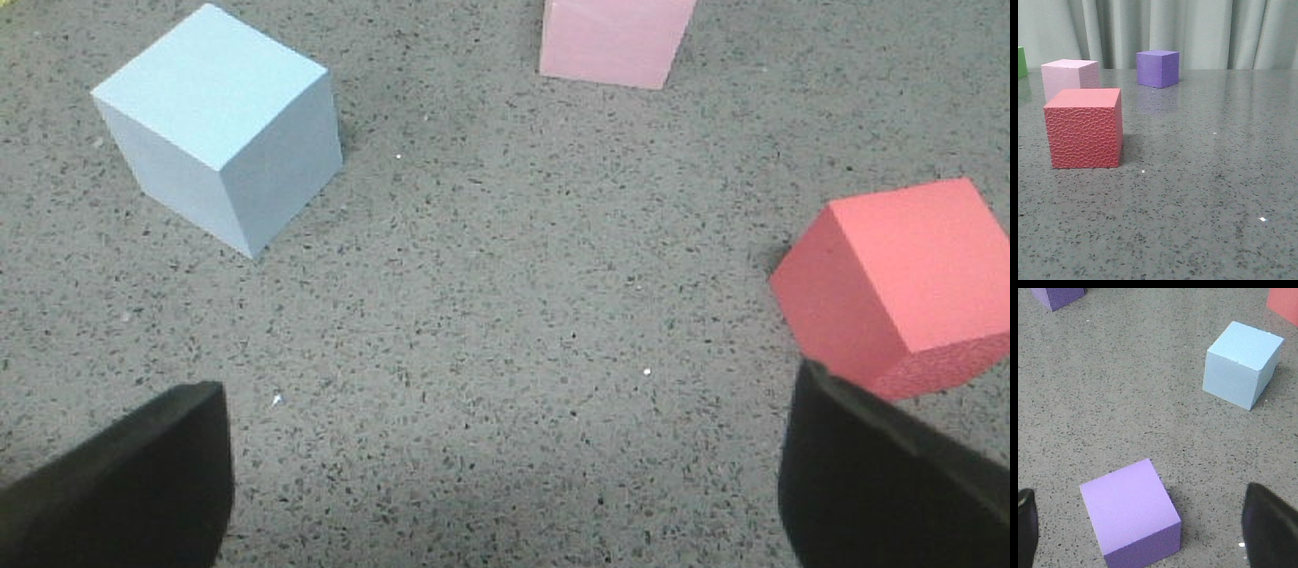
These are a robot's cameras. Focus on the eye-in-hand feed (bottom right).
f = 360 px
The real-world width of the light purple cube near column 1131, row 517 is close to 61 millimetres.
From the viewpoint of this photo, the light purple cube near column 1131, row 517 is 267 millimetres away.
